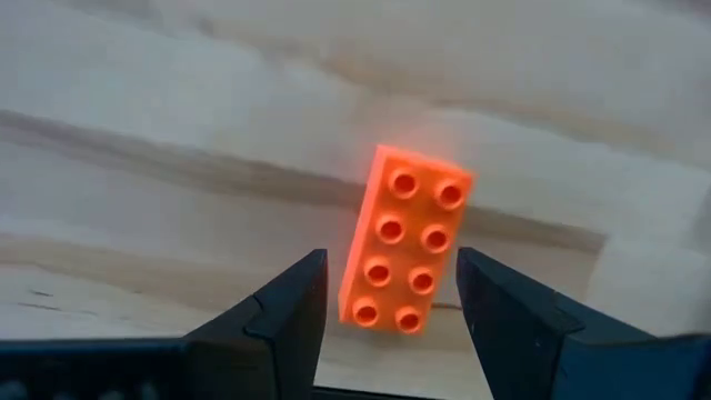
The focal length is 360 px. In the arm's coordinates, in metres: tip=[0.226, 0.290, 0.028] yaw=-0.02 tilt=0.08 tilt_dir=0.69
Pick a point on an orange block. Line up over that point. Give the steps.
Orange block: pixel (406, 235)
Going straight down, the gripper lands at: (390, 241)
Gap right in the picture ≈ 0.005 m
Gap up in the picture ≈ 0.002 m
Picture right, in the arm's axes = (cos(yaw), sin(yaw)) = (cos(-0.02), sin(-0.02)) = (1.000, -0.020)
Picture up, in the arm's axes = (-sin(yaw), cos(yaw)) = (0.020, 1.000)
Move = gap right × picture right + gap up × picture up = 0.005 × (1.000, -0.020) + 0.002 × (0.020, 1.000) = (0.005, 0.002) m
Target = tip + move = (0.226, 0.290) + (0.005, 0.002) = (0.231, 0.292) m
Length of the move = √(0.005² + 0.002²) = 0.005 m
Lined up already (within 0.02 m)? 0.005 < 0.02, so yes
